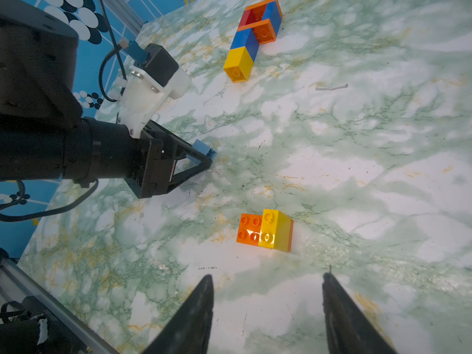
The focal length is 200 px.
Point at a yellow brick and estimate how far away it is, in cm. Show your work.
Location: (238, 65)
Edge pixels: (226, 60), (251, 68)
Apparent span = √((251 − 226)² + (68 − 60)²) = 26 px
Real span ≈ 4.3 cm
Depth = focal length × real span / apparent span = 200 × 4.3 / 26 = 33.1 cm
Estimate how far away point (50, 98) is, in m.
0.147
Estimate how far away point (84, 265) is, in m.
0.336
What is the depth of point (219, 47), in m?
0.414
